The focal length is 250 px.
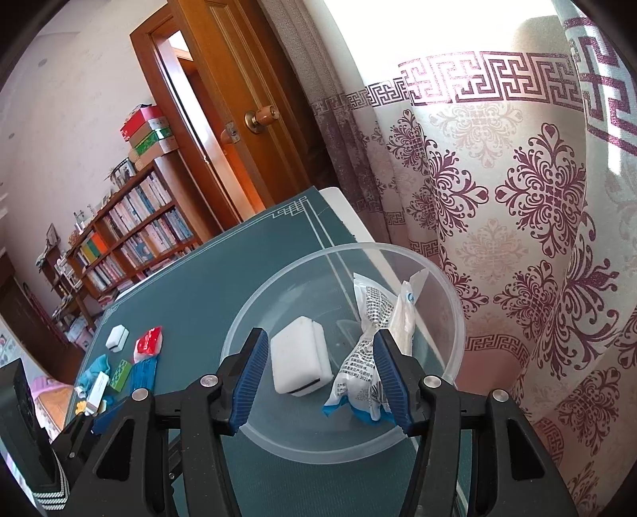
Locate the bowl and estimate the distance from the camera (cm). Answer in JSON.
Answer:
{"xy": [398, 249], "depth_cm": 24.4}

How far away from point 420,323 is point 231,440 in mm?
211

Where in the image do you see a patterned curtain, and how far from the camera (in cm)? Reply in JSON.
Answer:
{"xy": [518, 198], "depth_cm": 18.3}

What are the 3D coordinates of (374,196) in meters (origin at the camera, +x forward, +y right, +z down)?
(0.816, 0.190, -0.254)

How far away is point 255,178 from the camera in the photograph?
588 millimetres

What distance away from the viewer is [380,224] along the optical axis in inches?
34.47

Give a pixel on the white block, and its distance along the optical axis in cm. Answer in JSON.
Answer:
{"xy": [299, 358], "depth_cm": 18.5}

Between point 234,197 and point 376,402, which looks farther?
point 234,197

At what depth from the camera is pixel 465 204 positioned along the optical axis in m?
0.22

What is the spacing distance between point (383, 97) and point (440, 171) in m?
0.28

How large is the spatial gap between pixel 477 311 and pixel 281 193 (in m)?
0.56

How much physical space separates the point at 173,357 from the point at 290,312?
0.20m

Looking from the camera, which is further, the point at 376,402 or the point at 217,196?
the point at 217,196

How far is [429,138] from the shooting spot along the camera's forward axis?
204 millimetres

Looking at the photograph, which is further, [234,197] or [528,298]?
[234,197]

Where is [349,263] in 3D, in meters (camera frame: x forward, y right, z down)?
(0.284, 0.035, -0.006)

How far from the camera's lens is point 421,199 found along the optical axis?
1.649 ft

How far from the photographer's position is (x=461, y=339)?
0.485 ft

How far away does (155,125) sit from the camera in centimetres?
93.1

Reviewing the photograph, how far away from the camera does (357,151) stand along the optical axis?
74.2 centimetres
